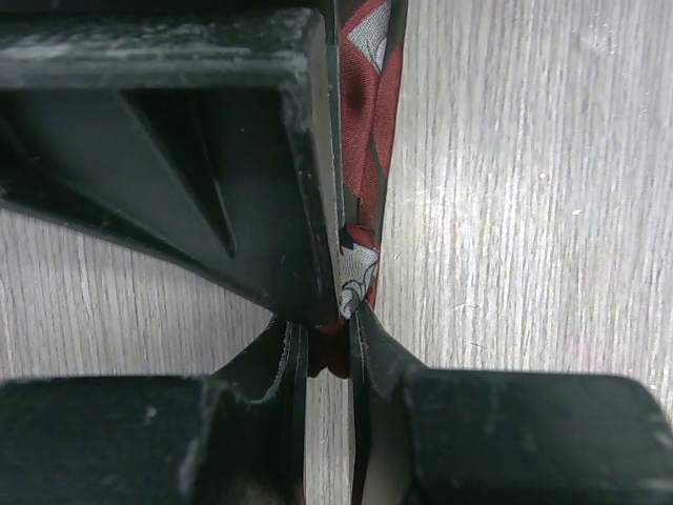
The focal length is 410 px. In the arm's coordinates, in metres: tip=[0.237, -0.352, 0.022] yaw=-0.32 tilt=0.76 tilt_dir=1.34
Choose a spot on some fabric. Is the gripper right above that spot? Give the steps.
Fabric: pixel (372, 26)
Going straight down, the gripper lands at: (328, 305)
Offset right in the picture ≈ 0.015 m
Offset up in the picture ≈ 0.095 m
Picture right, in the arm's axes = (cos(yaw), sin(yaw)) = (cos(-0.32), sin(-0.32)) = (0.949, -0.315)
Picture up, in the arm's axes = (-sin(yaw), cos(yaw)) = (0.315, 0.949)
Move = offset right · picture right + offset up · picture up = 0.015 · (0.949, -0.315) + 0.095 · (0.315, 0.949) = (0.044, 0.085) m
Target = tip + move = (0.237, -0.352) + (0.044, 0.085) = (0.281, -0.267) m
Length of the move = √(0.044² + 0.085²) = 0.096 m
Lined up (within 0.02 m)? 0.096 ≥ 0.02, so no
